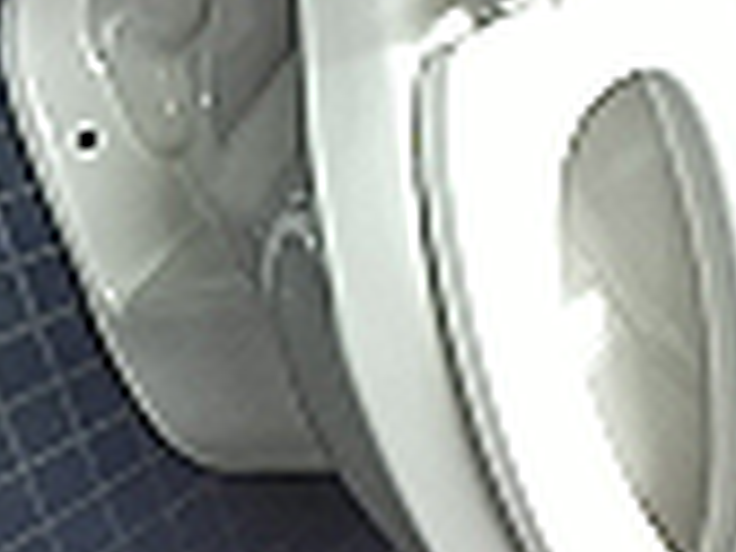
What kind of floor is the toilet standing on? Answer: A dark blue tiled floor.
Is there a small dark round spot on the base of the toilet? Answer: Yes, there is.
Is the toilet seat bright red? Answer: No, it's white.
I'd like to know how much farther the spot at pixel (118,21) is than the spot at pixel (468,486) from where the camera is. (Unit: cm) A rough figure will do. Answer: 27
How far into the scene is the spot at pixel (30,100), counting from the camera (cm)? A rough figure will do. Answer: 61
What's the distance from my viewpoint to the spot at pixel (188,4) (cm)? A rough figure will do. Answer: 59
